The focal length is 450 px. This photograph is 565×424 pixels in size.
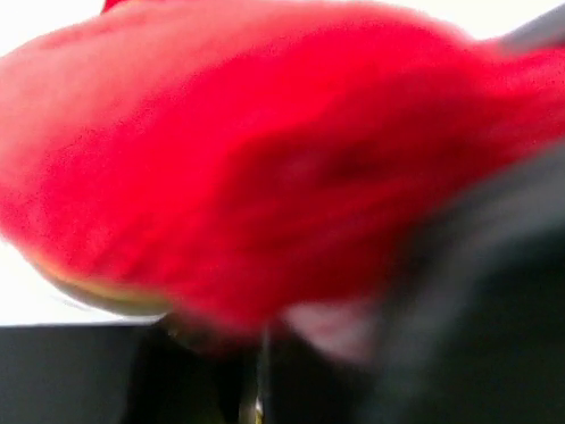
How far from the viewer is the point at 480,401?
0.101 feet

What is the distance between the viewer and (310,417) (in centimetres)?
3.0

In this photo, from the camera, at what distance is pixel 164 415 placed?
0.154 ft

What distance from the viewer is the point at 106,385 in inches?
1.31

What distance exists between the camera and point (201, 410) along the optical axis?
5.8 centimetres

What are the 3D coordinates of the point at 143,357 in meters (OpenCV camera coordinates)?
(-0.012, 0.013, 0.040)

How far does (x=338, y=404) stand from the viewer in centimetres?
3.1

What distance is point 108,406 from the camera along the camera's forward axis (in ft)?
0.110

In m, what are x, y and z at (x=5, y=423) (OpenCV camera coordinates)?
(-0.019, 0.014, 0.030)

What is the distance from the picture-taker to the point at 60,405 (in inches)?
1.21

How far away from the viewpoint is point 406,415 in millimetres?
30
